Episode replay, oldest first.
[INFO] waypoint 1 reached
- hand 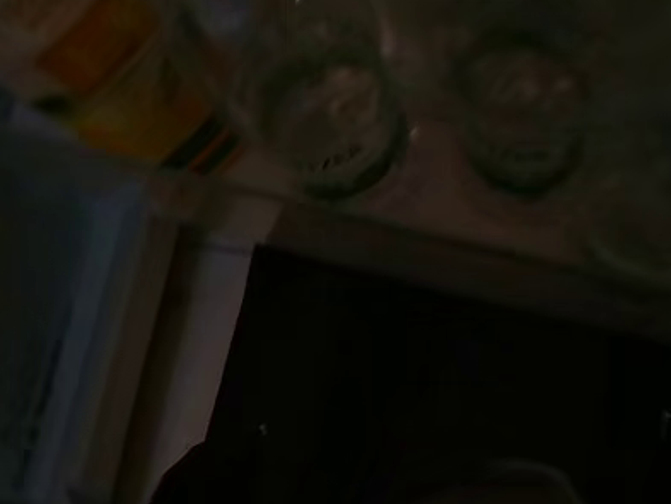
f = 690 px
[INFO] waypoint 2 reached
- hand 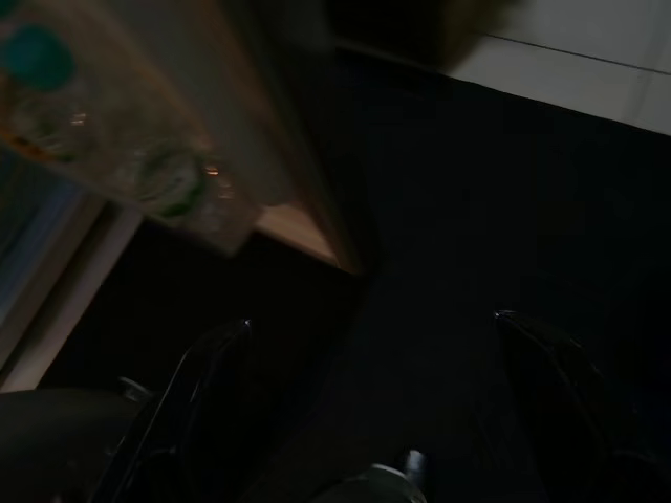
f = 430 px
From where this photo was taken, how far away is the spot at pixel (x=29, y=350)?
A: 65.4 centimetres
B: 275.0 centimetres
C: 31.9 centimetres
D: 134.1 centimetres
A
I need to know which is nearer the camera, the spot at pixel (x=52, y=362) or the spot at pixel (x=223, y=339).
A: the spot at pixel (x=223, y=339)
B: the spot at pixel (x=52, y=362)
A
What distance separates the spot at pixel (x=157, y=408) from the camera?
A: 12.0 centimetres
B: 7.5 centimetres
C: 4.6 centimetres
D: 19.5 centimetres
B
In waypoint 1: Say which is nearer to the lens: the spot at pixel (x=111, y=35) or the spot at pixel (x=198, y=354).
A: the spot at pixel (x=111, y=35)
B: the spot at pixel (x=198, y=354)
A
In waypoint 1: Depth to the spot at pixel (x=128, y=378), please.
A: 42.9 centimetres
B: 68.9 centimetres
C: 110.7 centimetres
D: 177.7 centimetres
A
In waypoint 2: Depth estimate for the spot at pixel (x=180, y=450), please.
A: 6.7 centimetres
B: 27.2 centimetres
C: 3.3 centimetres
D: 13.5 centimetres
A
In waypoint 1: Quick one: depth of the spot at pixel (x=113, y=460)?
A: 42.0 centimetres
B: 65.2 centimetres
A
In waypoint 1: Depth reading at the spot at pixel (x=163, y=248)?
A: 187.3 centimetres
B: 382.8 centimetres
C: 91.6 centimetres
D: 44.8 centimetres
D
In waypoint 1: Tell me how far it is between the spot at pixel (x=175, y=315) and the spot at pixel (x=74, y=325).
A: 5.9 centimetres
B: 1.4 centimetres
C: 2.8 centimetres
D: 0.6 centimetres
A
